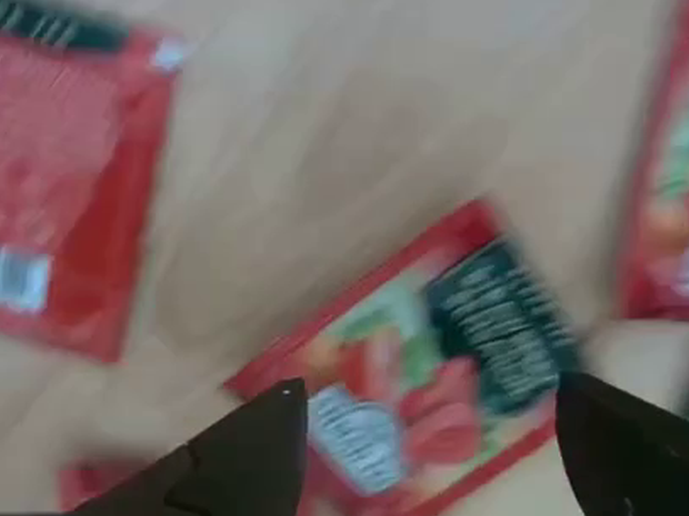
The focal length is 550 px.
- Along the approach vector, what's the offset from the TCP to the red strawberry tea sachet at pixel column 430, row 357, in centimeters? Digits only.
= 2.7
